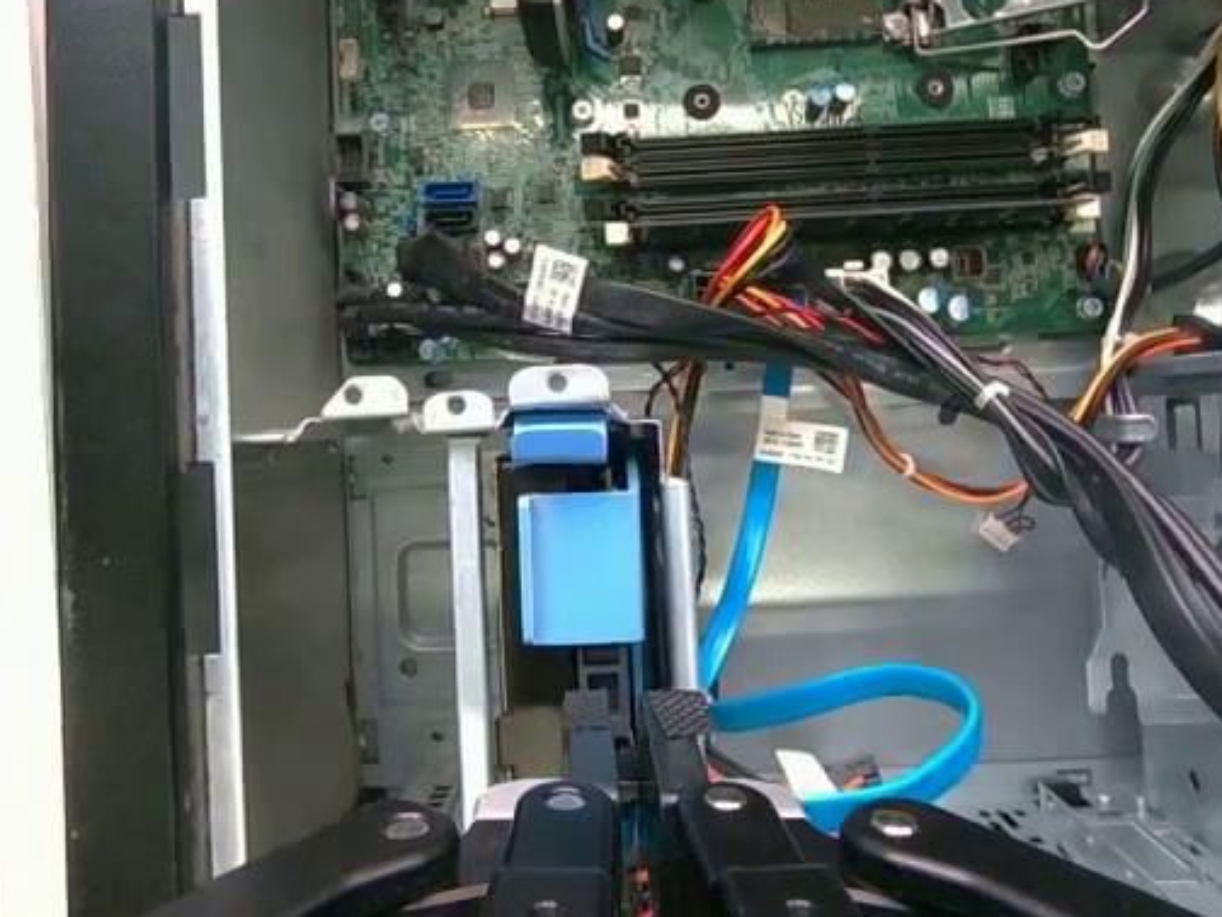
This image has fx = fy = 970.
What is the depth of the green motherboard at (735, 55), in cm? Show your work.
True size ≈ 24.2 cm
Edge pixels: (335, 55), (1087, 55)
Apparent size = 1087 − 335 = 752 px
Depth = focal length × true size / apparent size = 970 × 24.2 / 752 = 31.2 cm
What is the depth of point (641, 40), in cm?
31.4
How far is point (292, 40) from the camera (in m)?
0.276
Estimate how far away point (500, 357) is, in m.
0.318
